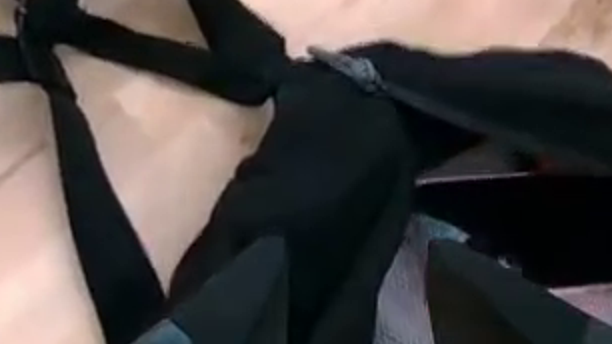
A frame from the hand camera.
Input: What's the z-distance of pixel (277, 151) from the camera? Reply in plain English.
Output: Estimated at 338 millimetres.
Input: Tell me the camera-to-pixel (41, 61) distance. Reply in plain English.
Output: Maybe 339 millimetres.
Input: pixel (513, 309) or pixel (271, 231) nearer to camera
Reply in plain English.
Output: Pixel (513, 309).
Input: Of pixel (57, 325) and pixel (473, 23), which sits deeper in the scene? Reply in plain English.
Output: Pixel (473, 23) sits farther back.
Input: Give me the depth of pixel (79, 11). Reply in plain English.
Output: About 385 millimetres.
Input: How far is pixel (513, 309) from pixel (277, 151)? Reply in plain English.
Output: Around 264 millimetres.
